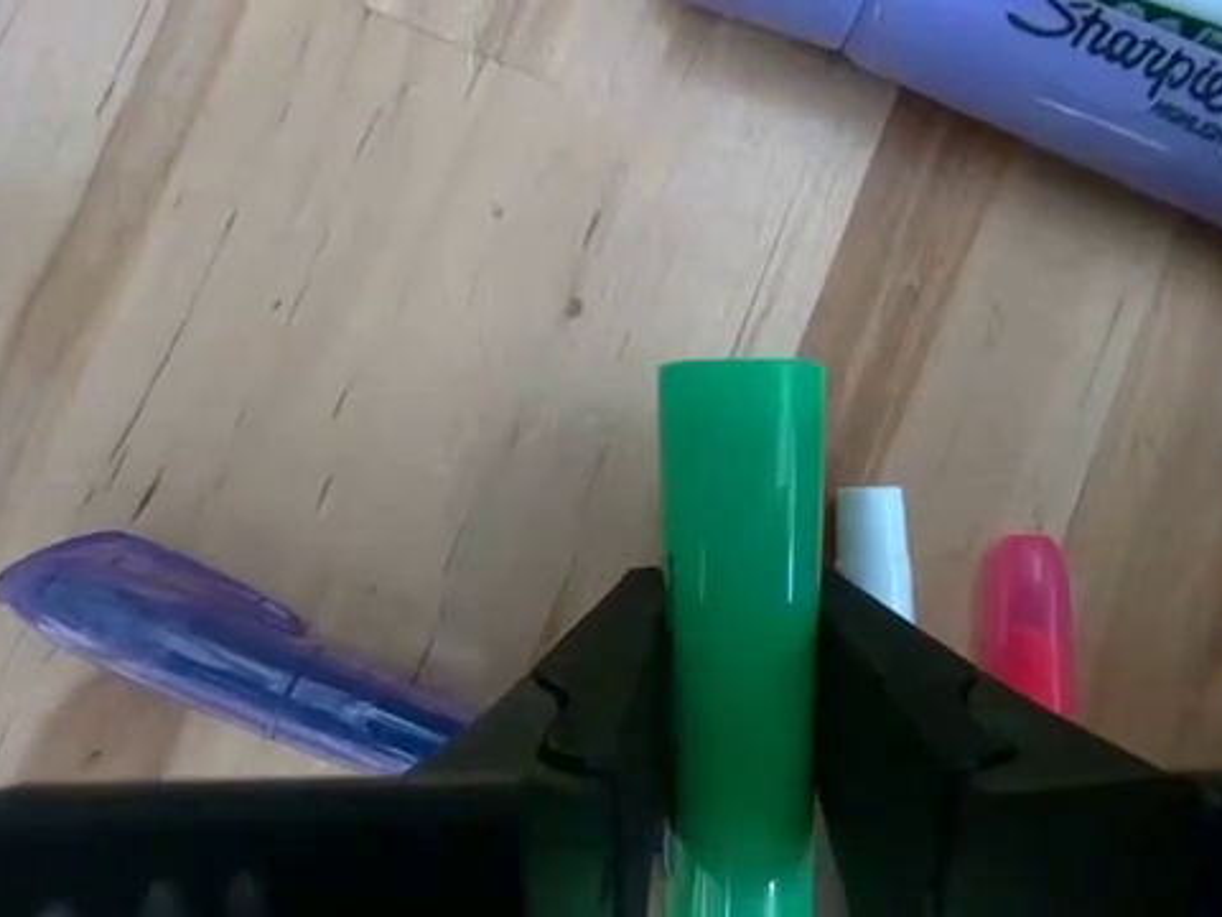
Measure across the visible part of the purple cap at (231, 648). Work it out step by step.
True size ≈ 1.4 cm
Opposite edges: (204, 708), (257, 593)
Size in the image = √((257 - 204)² + (708 - 593)²) = 127 px
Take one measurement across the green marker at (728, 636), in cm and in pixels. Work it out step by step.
True size ≈ 1.3 cm
Opposite edges: (673, 636), (815, 636)
Size in the image = 815 - 673 = 142 px
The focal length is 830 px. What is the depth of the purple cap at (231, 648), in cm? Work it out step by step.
Depth = focal length · true size / size in the image = 830 · 1.4 / 127 = 9.1 cm
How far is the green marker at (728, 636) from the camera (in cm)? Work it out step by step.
Depth = focal length · true size / size in the image = 830 · 1.3 / 142 = 7.6 cm
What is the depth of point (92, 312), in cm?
10.1
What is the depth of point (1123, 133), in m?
0.098
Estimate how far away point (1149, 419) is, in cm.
10.8
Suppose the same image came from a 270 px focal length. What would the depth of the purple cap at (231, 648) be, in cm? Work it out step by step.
Depth = focal length · true size / size in the image = 270 · 1.4 / 127 = 3.0 cm
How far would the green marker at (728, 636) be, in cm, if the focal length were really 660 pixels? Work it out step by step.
Depth = focal length · true size / size in the image = 660 · 1.3 / 142 = 6.0 cm
